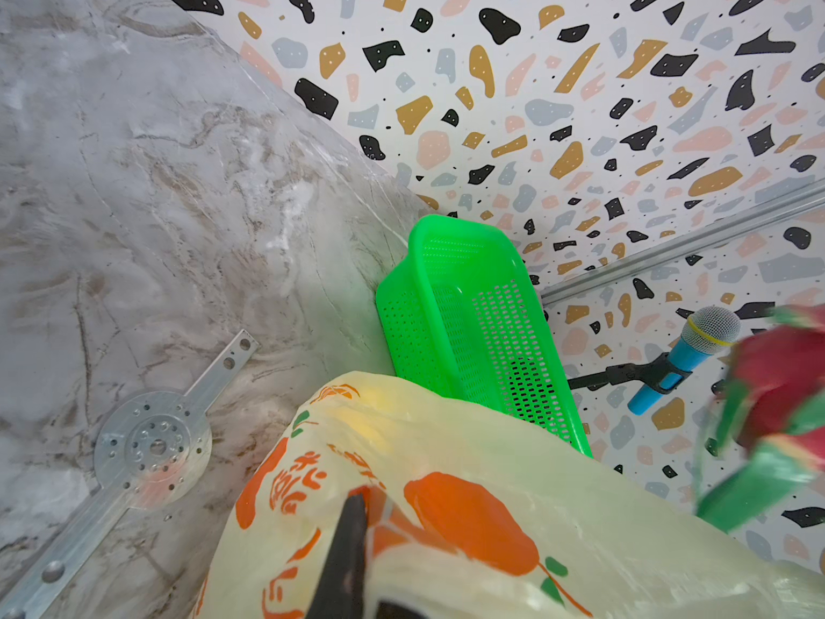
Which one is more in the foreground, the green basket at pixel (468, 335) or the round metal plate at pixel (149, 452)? The round metal plate
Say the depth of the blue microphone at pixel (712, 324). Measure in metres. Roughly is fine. Approx. 0.44 metres
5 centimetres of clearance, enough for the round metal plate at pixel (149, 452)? No
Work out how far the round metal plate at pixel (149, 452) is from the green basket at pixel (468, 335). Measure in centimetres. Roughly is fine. Approx. 43 centimetres
